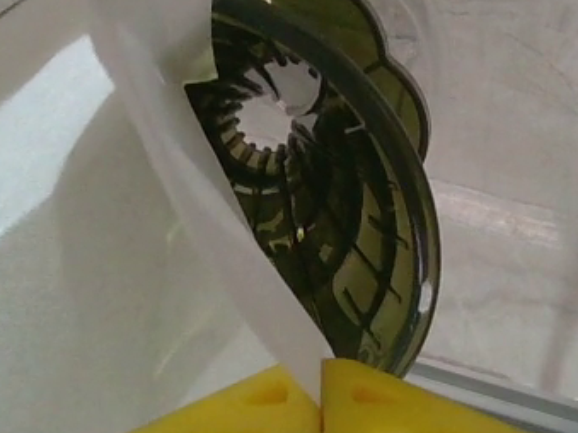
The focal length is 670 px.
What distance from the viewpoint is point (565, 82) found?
10.40 inches

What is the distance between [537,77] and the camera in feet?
0.872

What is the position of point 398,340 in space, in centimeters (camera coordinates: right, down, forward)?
(2.2, 2.4, 13.5)

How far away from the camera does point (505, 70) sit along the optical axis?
0.268m

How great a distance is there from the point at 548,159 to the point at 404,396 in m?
0.226

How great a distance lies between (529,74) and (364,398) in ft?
0.718

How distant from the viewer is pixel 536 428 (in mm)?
342

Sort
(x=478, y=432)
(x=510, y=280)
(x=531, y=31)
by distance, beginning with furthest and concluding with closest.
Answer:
1. (x=510, y=280)
2. (x=531, y=31)
3. (x=478, y=432)

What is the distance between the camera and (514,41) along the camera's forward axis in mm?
262

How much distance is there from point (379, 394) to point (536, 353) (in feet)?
0.874

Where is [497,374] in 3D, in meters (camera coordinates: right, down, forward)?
(0.101, 0.076, 0.332)

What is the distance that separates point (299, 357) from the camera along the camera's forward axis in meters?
0.089

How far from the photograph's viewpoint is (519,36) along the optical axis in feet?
0.855

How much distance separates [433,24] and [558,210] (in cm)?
9.8

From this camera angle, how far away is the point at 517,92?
27.0 centimetres

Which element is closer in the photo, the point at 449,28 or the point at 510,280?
the point at 449,28
